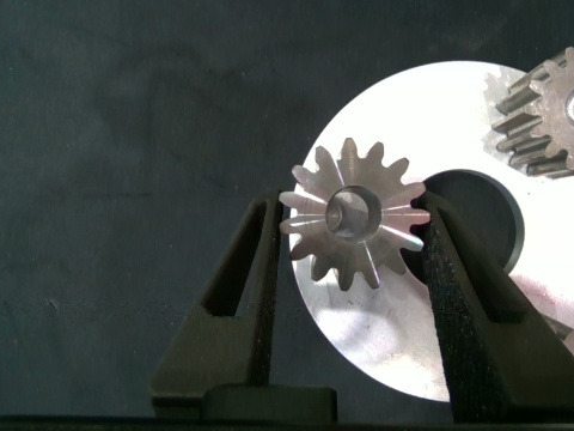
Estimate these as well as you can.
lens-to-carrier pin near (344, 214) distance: 4 inches
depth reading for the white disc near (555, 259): 6 inches
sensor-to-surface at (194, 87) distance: 7 inches
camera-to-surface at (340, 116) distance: 6 inches
